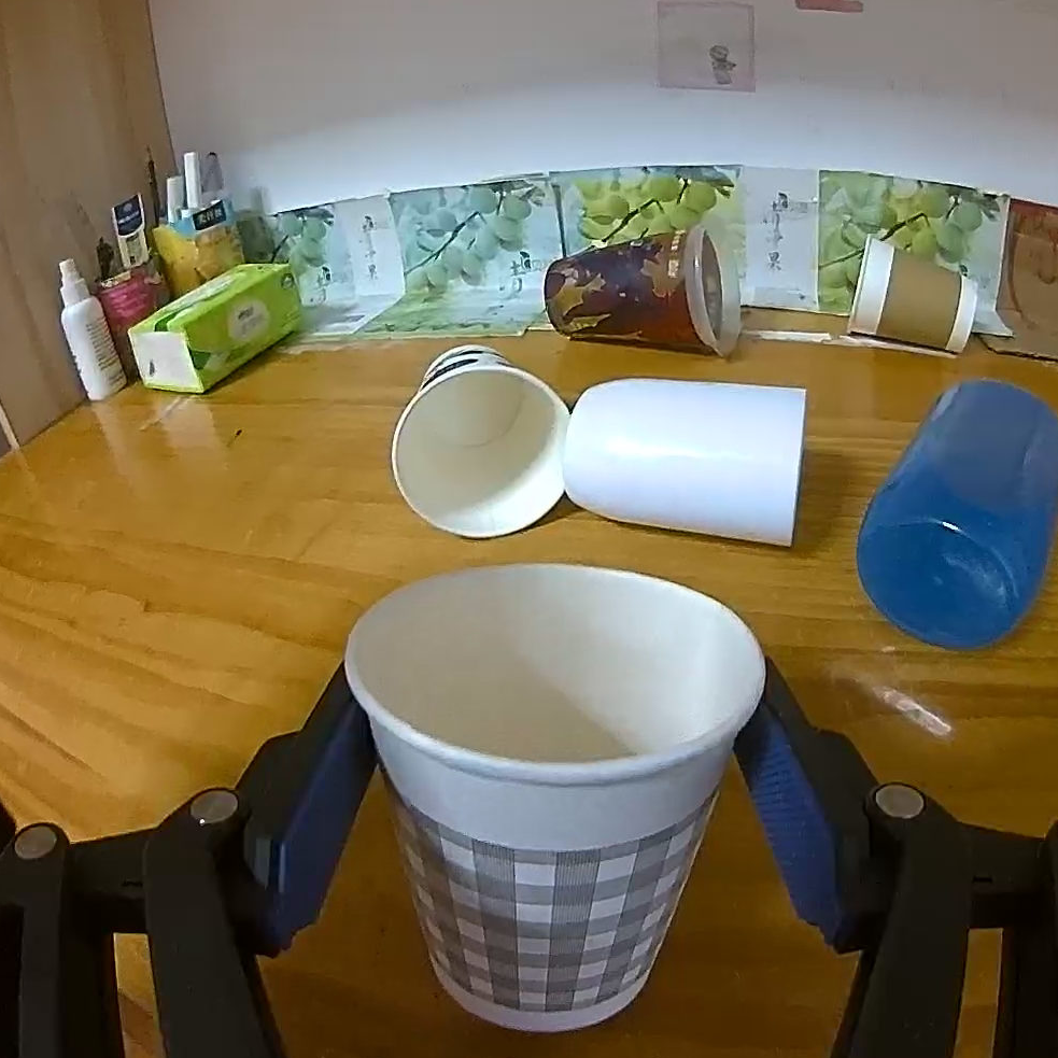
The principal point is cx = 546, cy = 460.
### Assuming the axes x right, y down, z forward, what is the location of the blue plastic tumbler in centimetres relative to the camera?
(11.9, 0.5, 17.0)

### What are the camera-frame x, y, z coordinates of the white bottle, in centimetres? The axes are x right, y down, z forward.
(-41.0, -14.4, 45.9)

